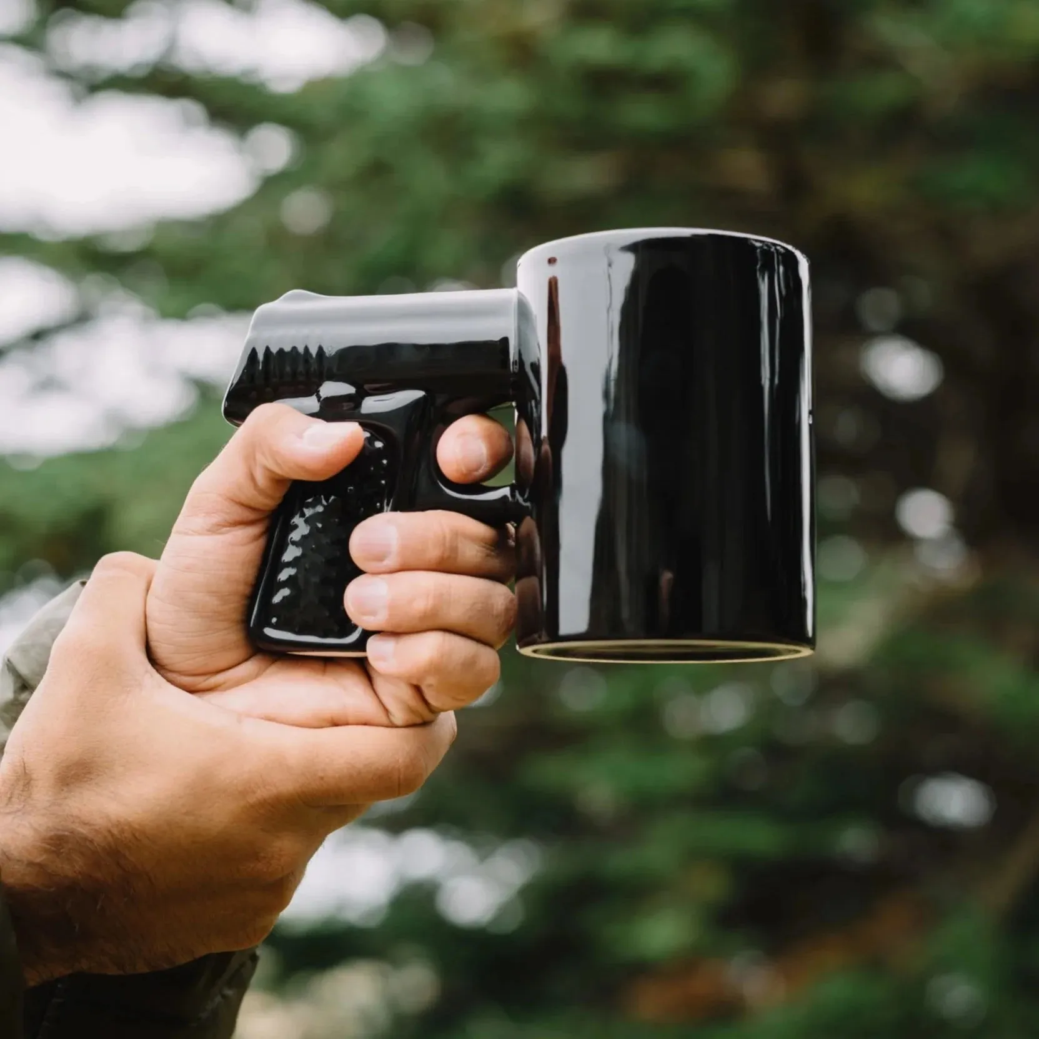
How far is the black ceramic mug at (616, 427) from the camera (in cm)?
59.6
